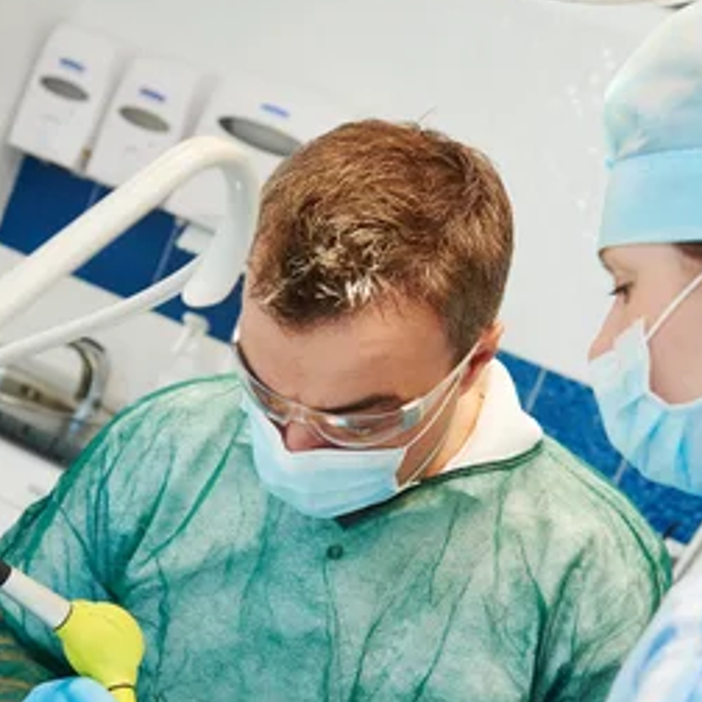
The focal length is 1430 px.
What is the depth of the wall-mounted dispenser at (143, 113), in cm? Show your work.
Opposite edges: (166, 58), (111, 188)
Physical size ≈ 35.6 cm
Size in the image = √((166 − 111)² + (188 − 58)²) = 141 px
Distance from the camera = focal length × physical size ÷ size in the image = 1430 × 35.6 ÷ 141 = 361.0 cm
